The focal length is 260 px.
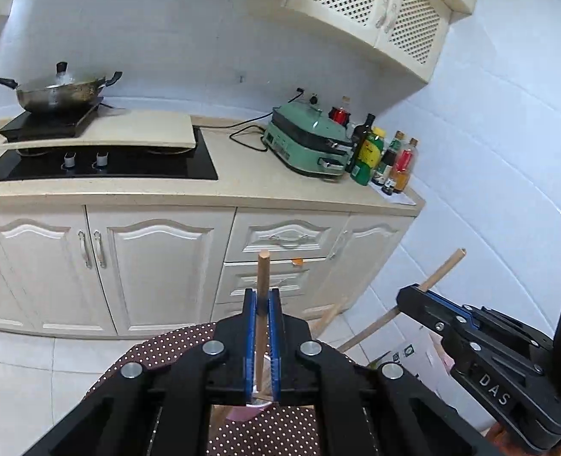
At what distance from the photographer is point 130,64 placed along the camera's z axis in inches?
29.82

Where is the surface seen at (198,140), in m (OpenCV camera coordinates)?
(-0.283, -0.305, 0.853)

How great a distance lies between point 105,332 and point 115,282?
35.5 centimetres

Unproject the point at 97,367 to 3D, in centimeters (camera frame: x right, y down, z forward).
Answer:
(-74.7, 58.4, 77.9)

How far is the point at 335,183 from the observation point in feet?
3.067

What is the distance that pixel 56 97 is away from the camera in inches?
18.01

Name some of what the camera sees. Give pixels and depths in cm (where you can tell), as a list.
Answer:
- hob (103, 169): 56.1 cm
- light wooden chopstick (263, 271)

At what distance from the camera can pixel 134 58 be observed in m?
0.749

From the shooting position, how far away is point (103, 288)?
27.31 inches

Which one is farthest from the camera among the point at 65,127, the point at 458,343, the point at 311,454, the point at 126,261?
the point at 126,261

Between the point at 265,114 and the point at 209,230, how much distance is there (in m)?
0.682

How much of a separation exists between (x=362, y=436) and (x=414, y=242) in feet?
3.908

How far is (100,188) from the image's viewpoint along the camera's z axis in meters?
0.513

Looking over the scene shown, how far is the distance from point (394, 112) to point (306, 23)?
0.632 meters

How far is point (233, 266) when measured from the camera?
33.16 inches

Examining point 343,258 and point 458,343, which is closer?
point 458,343

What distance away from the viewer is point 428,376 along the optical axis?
771mm
